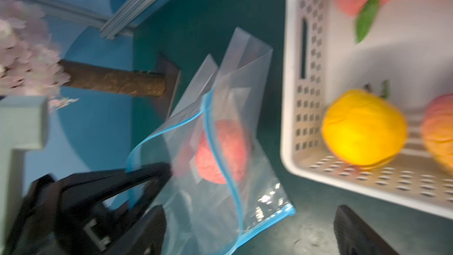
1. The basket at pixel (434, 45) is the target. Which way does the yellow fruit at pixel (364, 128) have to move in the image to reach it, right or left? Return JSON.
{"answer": "right"}
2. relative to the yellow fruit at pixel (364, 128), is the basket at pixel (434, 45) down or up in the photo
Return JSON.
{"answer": "up"}
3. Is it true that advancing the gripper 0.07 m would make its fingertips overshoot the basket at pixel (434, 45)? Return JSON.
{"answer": false}
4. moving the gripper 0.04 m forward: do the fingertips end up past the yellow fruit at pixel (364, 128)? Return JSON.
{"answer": false}
